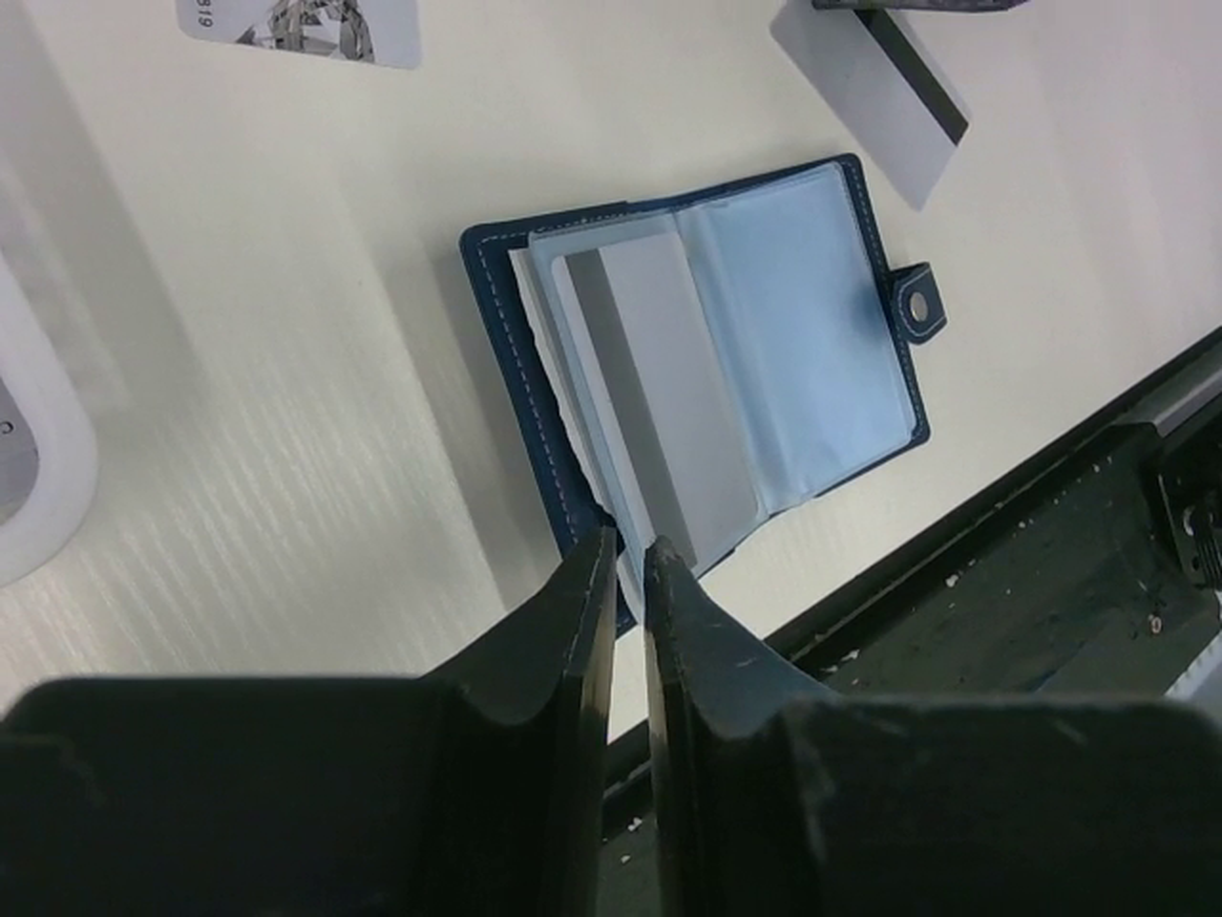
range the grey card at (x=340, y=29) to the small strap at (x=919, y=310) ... 193 millimetres
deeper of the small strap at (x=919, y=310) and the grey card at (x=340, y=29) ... The small strap
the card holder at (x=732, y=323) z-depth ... 220 millimetres
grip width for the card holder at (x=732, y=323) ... 98 millimetres
